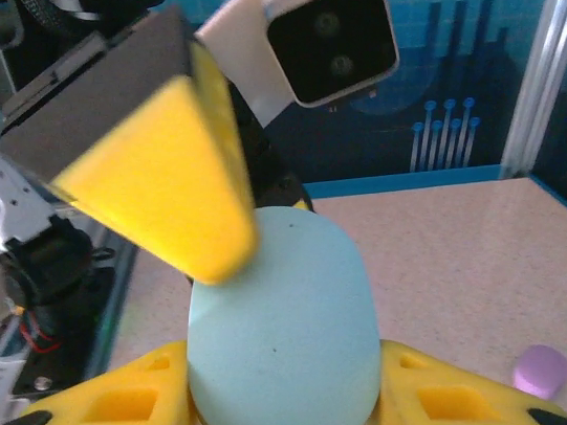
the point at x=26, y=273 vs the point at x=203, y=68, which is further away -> The point at x=26, y=273.
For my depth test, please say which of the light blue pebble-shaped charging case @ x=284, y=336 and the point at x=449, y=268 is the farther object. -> The point at x=449, y=268.
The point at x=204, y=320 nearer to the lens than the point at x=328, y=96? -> Yes.
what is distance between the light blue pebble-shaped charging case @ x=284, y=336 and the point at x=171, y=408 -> Roughly 0.026 metres.
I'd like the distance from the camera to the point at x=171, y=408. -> Roughly 0.063 metres.
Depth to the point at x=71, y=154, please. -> Roughly 0.081 metres.
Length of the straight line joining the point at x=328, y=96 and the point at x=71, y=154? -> Roughly 0.104 metres.
